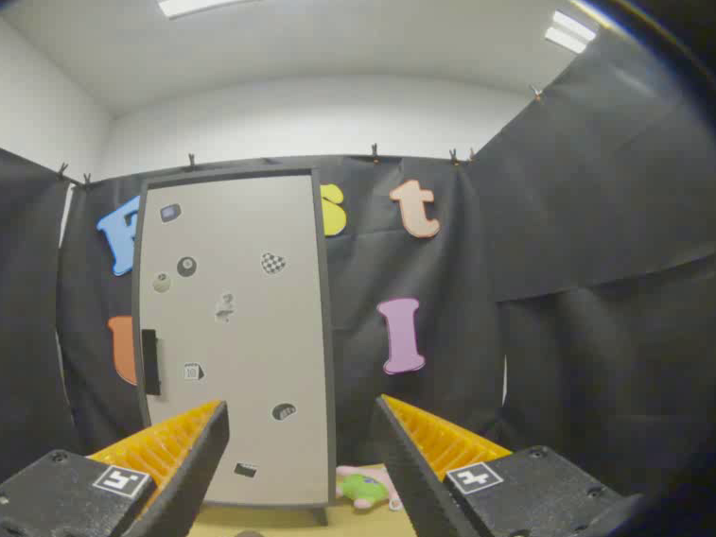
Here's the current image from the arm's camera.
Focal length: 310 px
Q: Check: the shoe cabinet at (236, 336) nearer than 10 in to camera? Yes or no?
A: No.
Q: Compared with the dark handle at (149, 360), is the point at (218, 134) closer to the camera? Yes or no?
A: No.
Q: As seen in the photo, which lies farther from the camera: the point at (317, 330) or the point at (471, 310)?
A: The point at (471, 310).
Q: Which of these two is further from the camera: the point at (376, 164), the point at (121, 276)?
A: The point at (376, 164).
